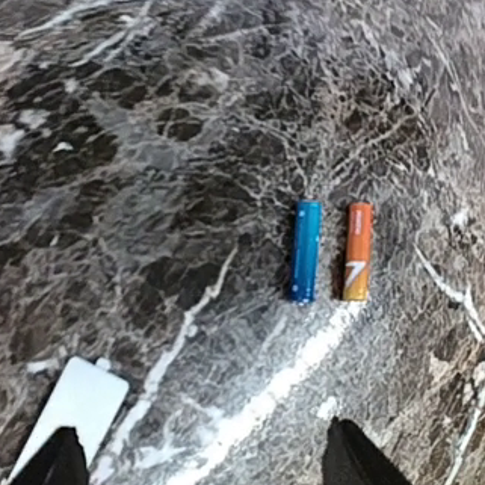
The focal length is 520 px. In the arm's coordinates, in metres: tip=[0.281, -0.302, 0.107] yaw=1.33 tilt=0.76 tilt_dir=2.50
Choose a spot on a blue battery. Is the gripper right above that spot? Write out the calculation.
Blue battery: at (308, 210)
Where the gripper would land: (117, 389)
Offset right in the image ≈ 0.077 m
Offset up in the image ≈ 0.068 m
Image right, in the arm's axes = (cos(yaw), sin(yaw)) = (cos(1.33), sin(1.33)) = (0.238, 0.971)
Image up, in the arm's axes = (-sin(yaw), cos(yaw)) = (-0.971, 0.238)
Move = offset right × image right + offset up × image up = 0.077 × (0.238, 0.971) + 0.068 × (-0.971, 0.238) = (-0.048, 0.091) m
Goal = tip + move = (0.281, -0.302) + (-0.048, 0.091) = (0.233, -0.211) m
Distance to move = √((-0.048)² + 0.091²) = 0.103 m
Lined up (within 0.02 m)? 0.103 ≥ 0.02, so no
